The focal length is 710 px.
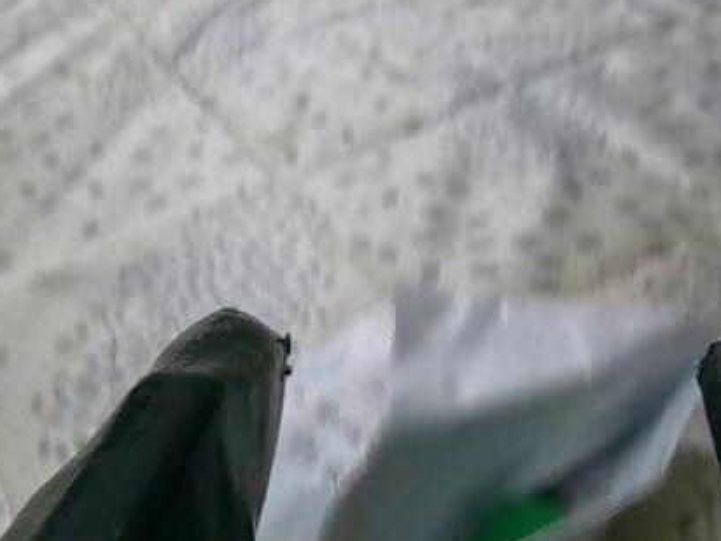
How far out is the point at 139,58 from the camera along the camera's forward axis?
1.067ft

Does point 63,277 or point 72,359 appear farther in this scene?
point 63,277

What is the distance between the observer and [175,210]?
235 millimetres

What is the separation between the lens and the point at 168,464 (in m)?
0.07

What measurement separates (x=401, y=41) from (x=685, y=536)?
23.7cm

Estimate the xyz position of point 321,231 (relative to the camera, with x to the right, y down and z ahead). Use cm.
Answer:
(-1.1, -1.1, 21.8)

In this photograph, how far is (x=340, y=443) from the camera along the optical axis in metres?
0.15

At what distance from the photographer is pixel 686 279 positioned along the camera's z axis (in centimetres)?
18.3

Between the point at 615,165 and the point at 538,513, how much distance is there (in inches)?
5.38

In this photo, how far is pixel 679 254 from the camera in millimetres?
190

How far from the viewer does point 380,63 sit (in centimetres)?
29.5

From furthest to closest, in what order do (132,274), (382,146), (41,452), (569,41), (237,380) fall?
(569,41) > (382,146) > (132,274) > (41,452) > (237,380)

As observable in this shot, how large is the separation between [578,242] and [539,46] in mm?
126

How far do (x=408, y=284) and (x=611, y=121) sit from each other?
0.341 feet

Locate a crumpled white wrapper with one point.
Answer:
[490, 464]

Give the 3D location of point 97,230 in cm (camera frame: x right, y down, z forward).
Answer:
(-8.1, -1.2, 23.3)

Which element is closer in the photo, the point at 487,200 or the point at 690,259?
the point at 690,259

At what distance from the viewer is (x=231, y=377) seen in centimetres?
8.0
